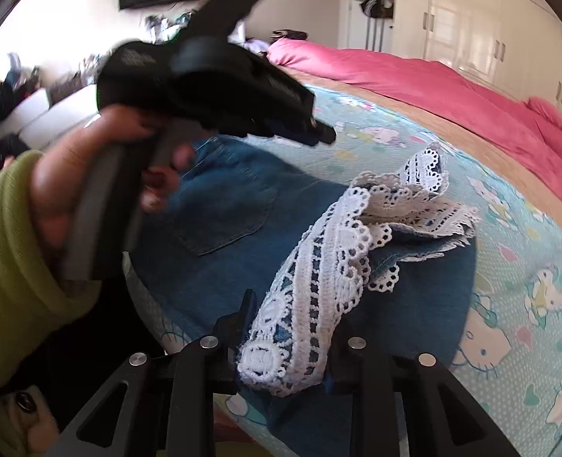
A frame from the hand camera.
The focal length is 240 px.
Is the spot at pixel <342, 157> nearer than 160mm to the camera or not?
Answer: no
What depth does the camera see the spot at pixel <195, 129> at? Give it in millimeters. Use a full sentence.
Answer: The distance between the lens and the spot at pixel <195, 129> is 130mm.
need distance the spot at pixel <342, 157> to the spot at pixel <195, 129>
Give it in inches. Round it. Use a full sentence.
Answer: The direct distance between the spot at pixel <342, 157> and the spot at pixel <195, 129> works out to 9in.
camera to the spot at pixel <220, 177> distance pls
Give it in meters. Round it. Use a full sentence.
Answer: Looking through the camera, the spot at pixel <220, 177> is about 0.23m away.
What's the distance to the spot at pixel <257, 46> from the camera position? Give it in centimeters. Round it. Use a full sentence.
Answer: The estimated depth of the spot at pixel <257, 46> from the camera is 153cm.
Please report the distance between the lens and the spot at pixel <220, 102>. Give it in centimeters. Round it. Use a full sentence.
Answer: The spot at pixel <220, 102> sits 11cm from the camera.
